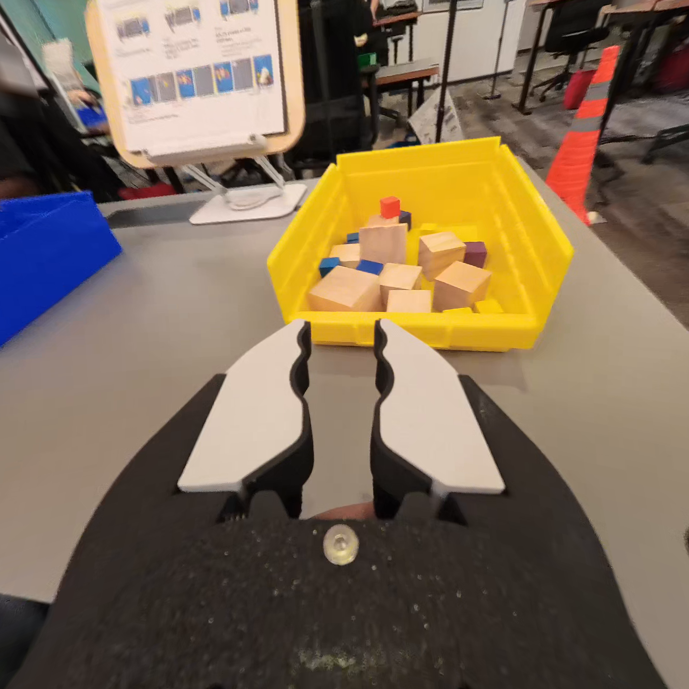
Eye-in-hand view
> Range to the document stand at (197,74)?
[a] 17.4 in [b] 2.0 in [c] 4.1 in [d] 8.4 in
a
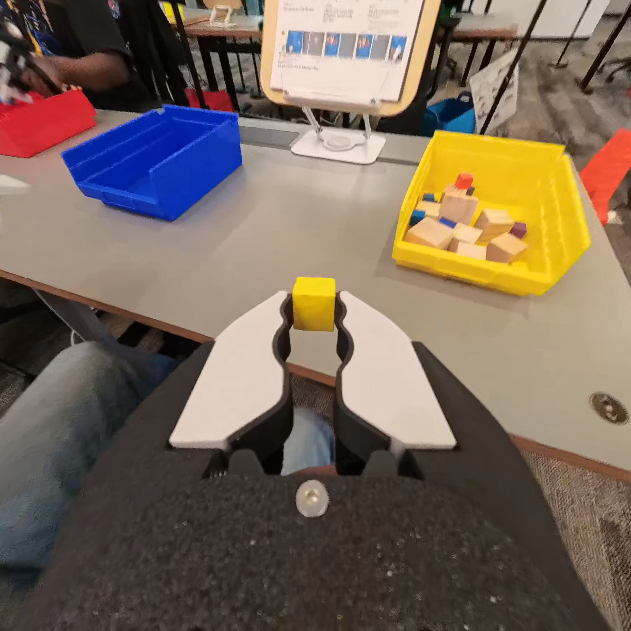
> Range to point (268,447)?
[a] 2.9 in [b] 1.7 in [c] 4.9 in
a
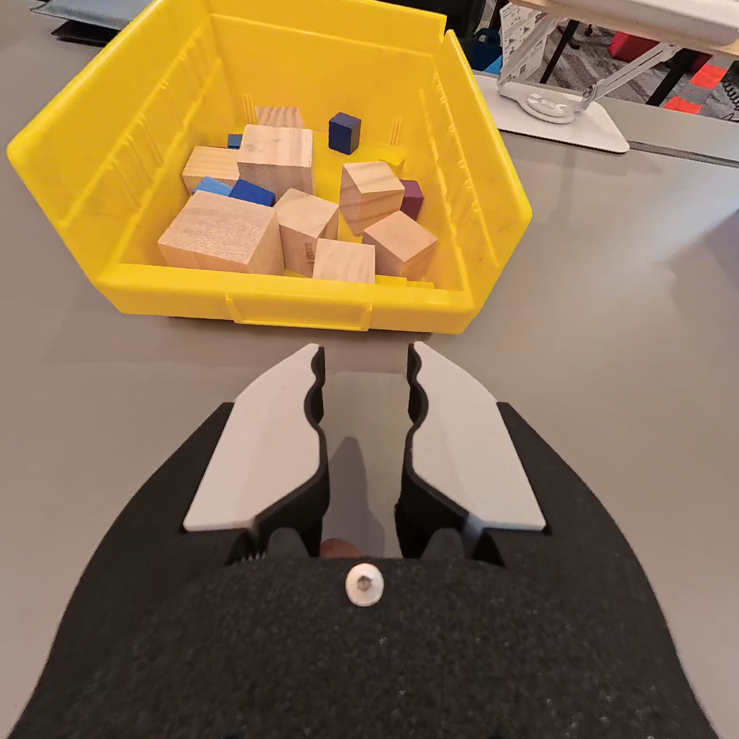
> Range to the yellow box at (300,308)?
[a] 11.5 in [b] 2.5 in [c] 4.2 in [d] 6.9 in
d
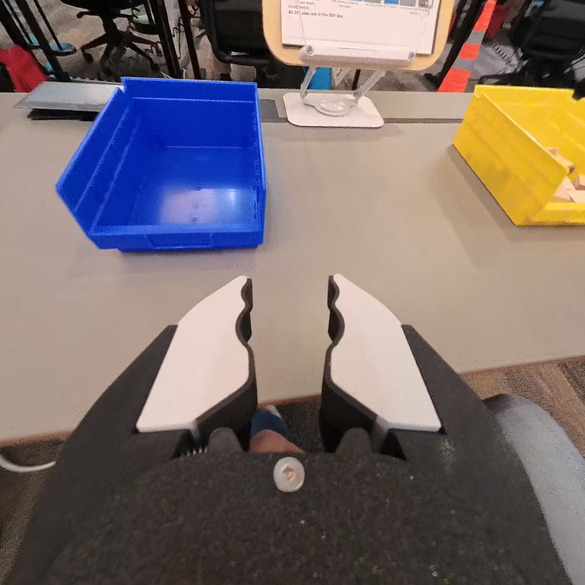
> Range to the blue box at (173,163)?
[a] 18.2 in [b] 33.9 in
a
